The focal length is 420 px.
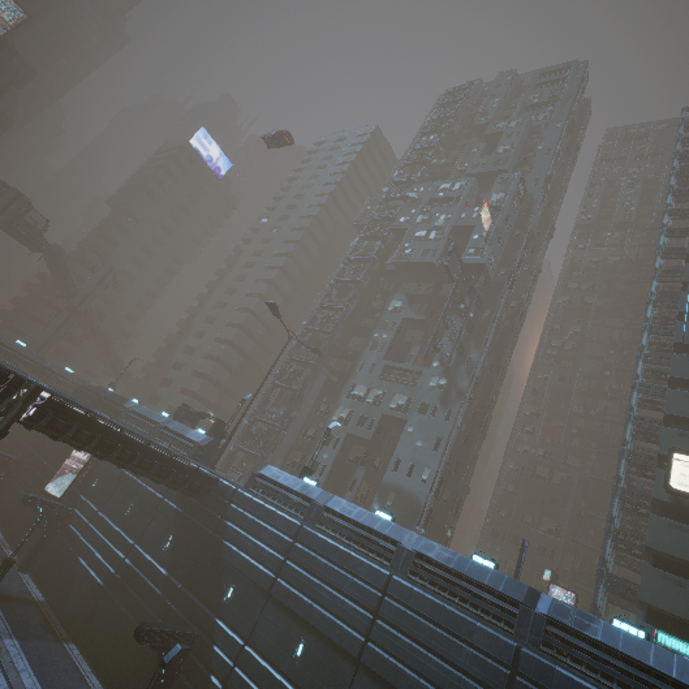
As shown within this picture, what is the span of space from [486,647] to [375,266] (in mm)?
46290

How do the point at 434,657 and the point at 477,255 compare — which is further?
the point at 477,255

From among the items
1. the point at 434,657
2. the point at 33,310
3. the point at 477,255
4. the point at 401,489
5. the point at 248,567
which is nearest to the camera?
the point at 434,657

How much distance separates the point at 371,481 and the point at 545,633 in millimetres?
26946

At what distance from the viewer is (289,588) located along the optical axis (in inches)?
877

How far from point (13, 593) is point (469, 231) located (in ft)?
169

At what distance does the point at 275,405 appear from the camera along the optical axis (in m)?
51.9

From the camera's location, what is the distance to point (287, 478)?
27.3 m

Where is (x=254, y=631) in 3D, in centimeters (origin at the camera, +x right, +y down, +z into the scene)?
(-453, 1452, 2214)

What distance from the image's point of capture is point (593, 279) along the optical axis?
6761cm

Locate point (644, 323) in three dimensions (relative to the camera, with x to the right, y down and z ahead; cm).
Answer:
(2688, -197, 3623)

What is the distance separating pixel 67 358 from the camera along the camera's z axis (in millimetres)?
73863

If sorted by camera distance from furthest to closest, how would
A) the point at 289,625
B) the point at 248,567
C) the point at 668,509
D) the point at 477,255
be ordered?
1. the point at 477,255
2. the point at 668,509
3. the point at 248,567
4. the point at 289,625

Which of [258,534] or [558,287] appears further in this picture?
[558,287]

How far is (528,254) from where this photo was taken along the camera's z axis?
52923mm

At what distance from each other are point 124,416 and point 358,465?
2263cm

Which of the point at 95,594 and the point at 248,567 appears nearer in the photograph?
the point at 248,567

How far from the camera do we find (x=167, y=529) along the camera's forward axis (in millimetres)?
28935

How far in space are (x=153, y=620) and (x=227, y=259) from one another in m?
63.8

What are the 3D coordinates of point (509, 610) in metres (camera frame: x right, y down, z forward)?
(6.98, 11.09, 17.75)

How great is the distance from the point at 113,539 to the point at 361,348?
2955 centimetres

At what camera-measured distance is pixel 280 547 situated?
23805mm

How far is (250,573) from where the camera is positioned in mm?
23810
